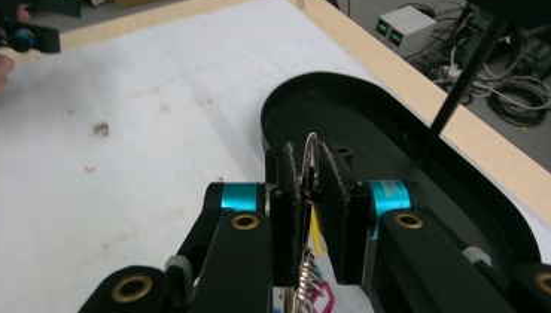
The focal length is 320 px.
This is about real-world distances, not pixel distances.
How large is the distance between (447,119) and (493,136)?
14.9 cm

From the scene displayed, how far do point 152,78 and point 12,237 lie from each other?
9.18 inches

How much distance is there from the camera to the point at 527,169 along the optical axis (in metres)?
0.369

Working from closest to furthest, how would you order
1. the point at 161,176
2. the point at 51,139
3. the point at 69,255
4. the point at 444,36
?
the point at 69,255, the point at 161,176, the point at 51,139, the point at 444,36

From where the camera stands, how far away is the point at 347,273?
0.267 ft

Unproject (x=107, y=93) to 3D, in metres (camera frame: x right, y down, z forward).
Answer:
(-0.210, -0.079, 0.402)

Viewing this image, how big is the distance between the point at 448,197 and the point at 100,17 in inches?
72.56

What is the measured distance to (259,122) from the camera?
1.221 feet

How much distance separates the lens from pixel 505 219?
29.1cm

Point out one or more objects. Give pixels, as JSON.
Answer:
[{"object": "thin metal ring", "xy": [311, 154]}]

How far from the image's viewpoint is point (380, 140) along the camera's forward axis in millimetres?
357

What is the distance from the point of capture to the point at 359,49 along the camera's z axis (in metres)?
0.480

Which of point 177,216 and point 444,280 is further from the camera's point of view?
point 177,216

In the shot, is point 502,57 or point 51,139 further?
point 502,57

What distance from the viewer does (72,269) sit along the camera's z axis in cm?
27.0

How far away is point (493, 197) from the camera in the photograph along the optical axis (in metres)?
0.298

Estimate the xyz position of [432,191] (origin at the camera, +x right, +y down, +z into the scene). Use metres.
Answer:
(0.155, 0.035, 0.321)

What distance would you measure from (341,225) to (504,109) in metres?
1.553
